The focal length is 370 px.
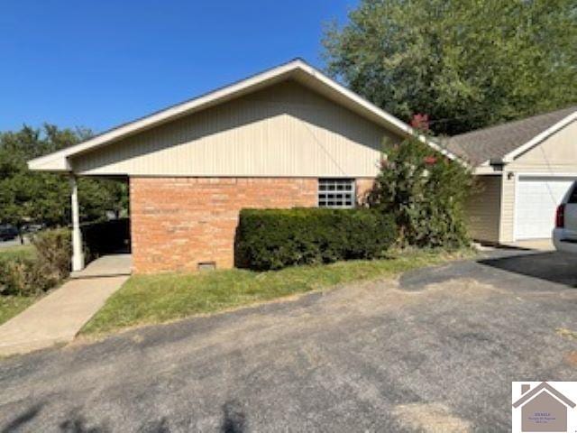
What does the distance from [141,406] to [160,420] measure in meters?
0.36

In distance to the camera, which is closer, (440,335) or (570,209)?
(440,335)

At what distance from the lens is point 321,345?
15.4 ft

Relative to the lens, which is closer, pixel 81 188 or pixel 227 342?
pixel 227 342

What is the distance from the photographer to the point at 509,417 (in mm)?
3092

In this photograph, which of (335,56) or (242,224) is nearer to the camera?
(242,224)

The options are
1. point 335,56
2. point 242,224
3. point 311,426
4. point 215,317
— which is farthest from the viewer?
point 335,56

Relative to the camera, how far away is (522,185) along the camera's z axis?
1245 centimetres

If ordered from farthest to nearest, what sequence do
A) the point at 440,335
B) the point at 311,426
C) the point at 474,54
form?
1. the point at 474,54
2. the point at 440,335
3. the point at 311,426

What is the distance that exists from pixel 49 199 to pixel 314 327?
26.3m

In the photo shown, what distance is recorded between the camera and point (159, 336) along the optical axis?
210 inches

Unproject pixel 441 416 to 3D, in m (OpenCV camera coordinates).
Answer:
(1.28, 1.68, 3.12)

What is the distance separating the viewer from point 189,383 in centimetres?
391

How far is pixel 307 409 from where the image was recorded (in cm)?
331

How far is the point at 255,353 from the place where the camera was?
4574 millimetres

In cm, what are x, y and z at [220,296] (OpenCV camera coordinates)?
(-130, 153, 710)

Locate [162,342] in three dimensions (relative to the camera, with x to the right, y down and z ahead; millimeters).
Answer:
(-1725, 1725, 5086)

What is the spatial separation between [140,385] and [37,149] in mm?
59739

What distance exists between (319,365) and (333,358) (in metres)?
0.24

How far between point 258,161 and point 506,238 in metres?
8.56

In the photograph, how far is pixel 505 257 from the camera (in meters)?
9.94

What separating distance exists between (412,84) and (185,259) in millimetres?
20586

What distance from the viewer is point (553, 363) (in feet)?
12.9
